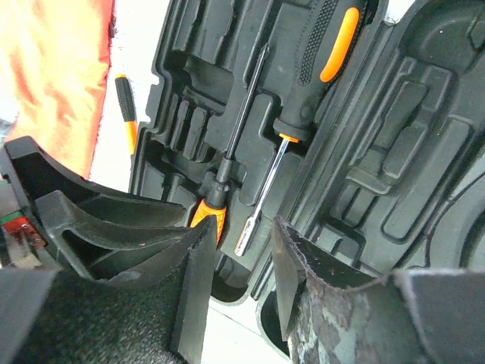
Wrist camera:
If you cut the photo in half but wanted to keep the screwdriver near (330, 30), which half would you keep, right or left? right
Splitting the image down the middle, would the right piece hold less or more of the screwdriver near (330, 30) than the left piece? more
